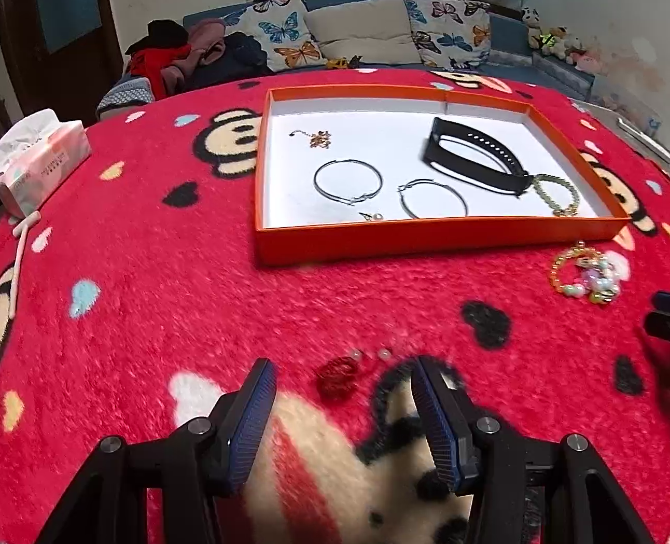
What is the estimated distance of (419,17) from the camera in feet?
4.28

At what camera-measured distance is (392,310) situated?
16.4 centimetres

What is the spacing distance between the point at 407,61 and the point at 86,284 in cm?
177.7

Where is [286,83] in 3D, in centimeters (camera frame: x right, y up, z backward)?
(-6.4, 24.5, -35.9)

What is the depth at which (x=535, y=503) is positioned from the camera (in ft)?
0.32

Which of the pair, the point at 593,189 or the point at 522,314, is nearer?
the point at 522,314

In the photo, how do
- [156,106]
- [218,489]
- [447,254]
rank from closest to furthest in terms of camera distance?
[218,489] → [447,254] → [156,106]

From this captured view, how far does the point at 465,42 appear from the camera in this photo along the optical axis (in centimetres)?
140.0

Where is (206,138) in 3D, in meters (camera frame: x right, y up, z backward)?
(-0.128, 0.133, -0.278)

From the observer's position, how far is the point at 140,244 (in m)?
0.20

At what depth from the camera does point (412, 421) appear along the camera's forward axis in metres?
0.13

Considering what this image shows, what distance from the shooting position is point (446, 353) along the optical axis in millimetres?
150

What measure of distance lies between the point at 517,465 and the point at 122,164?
0.37 m

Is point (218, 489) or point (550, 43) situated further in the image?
point (550, 43)

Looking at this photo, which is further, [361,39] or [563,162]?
[361,39]

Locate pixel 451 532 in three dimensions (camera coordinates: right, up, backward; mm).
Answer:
(50, -112, -96)

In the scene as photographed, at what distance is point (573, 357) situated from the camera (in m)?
0.14

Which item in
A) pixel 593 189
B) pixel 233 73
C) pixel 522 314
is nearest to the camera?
pixel 522 314

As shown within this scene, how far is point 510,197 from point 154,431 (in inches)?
11.26

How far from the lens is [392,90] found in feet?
0.92

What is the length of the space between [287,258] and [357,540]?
0.15 m

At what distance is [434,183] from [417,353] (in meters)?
0.14

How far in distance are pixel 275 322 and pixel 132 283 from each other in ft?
0.34
